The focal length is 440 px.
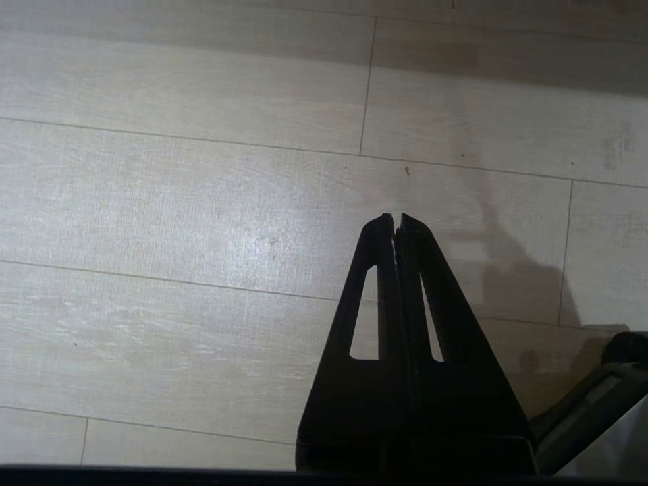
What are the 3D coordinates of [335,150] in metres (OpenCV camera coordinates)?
(0.018, -0.126, 0.596)

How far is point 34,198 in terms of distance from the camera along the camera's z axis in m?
0.636

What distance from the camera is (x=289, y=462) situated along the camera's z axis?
1.888ft

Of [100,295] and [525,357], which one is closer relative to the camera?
[525,357]

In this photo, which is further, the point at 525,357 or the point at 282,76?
the point at 282,76

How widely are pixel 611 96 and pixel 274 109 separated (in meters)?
0.454

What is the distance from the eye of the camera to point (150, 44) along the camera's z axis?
2.058ft

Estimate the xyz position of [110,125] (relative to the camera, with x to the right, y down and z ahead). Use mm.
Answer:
(-293, -162, 628)

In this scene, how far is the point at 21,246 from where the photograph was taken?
0.635 m

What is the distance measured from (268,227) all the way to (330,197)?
9.2 centimetres

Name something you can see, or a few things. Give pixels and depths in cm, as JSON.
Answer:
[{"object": "floor", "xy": [125, 203], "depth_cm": 62.2}]

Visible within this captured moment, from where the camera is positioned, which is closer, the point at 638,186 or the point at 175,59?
the point at 638,186

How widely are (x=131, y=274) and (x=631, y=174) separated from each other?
0.686 metres

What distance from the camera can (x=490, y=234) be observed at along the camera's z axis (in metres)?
0.569

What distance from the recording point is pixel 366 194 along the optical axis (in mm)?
589

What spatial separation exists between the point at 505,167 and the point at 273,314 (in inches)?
14.47

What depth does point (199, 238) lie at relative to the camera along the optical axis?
608mm

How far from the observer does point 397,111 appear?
0.590 meters
